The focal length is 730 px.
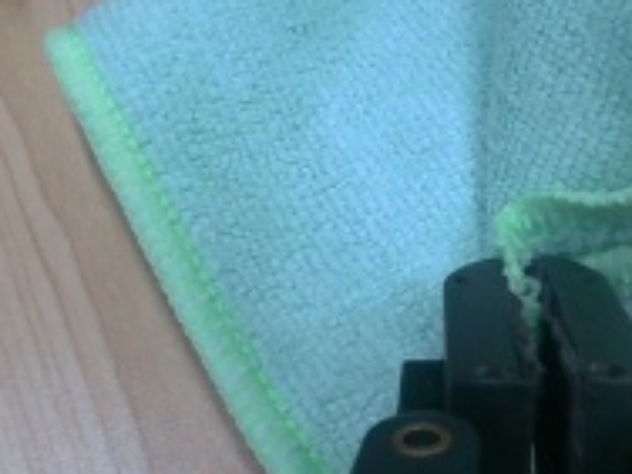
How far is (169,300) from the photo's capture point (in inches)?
5.17

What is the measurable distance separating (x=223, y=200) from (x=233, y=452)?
40mm

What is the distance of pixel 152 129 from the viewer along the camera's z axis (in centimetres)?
13.3

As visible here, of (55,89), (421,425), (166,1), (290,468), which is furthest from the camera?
(55,89)

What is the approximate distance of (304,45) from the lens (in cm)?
13.5

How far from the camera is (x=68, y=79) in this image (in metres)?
0.15

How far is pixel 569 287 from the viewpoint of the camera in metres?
0.09

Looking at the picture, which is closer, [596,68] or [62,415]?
[596,68]

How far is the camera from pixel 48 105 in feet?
0.56

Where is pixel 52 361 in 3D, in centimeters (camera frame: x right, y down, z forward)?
(-4.6, 2.3, 14.0)

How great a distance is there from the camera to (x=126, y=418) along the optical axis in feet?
0.43

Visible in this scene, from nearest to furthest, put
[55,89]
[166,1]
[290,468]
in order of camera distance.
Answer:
[290,468], [166,1], [55,89]

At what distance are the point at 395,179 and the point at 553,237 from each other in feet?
0.10

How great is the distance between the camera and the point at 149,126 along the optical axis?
0.13 metres

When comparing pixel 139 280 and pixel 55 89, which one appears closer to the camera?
pixel 139 280

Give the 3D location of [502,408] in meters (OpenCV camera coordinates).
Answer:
(0.019, 0.017, 0.071)

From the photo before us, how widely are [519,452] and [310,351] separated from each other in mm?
39

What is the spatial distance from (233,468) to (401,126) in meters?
0.06

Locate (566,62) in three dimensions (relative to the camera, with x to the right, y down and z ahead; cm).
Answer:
(3.6, -2.5, 10.2)

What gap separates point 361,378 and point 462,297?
0.068ft

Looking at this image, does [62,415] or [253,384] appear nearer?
[253,384]

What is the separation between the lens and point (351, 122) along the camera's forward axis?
0.12 metres
